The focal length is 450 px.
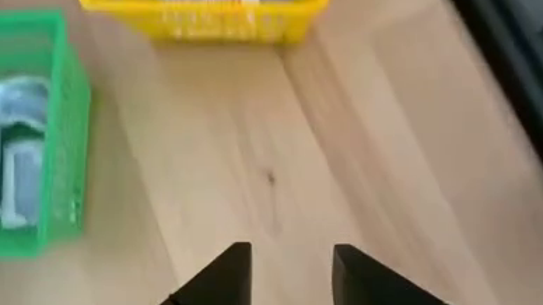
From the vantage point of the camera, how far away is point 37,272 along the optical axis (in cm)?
23.1

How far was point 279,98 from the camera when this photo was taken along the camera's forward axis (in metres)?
0.249

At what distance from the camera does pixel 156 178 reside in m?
0.241

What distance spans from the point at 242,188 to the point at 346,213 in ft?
0.179

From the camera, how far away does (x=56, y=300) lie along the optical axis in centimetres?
22.7

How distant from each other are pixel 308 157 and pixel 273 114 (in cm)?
3.0

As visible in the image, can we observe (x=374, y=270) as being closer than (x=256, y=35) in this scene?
Yes

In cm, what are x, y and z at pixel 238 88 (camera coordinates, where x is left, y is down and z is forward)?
(1.8, -3.4, 25.1)

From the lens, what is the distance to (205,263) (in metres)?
0.228

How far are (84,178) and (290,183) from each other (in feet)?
0.369

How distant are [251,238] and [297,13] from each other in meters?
0.110

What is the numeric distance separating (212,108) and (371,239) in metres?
0.109

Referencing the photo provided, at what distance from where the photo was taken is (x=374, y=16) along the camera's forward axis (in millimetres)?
258

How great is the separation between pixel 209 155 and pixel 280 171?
0.128ft

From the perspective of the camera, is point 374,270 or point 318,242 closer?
point 374,270

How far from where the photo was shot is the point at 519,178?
0.232 m

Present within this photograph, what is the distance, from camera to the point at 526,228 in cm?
22.5

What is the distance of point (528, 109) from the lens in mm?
240

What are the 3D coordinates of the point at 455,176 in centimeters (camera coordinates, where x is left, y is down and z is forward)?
(-9.2, 1.3, 23.3)

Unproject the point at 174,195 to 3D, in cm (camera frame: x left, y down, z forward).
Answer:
(5.2, 2.3, 23.8)

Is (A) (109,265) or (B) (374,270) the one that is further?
(A) (109,265)
